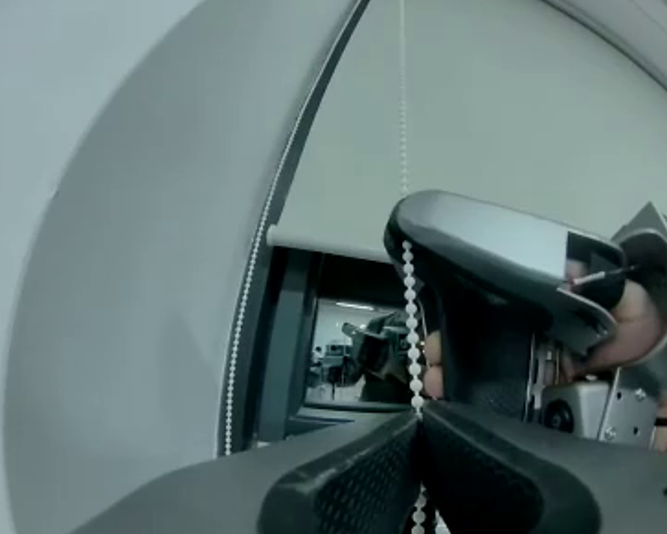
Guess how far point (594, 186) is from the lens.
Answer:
33.2 centimeters
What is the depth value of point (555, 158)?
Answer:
34.5 centimeters
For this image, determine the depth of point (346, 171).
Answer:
32.2 centimeters
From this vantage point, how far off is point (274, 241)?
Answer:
29.8 centimeters
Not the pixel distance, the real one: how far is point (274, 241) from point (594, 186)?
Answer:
51.7 centimeters
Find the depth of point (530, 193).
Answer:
32.0 centimeters
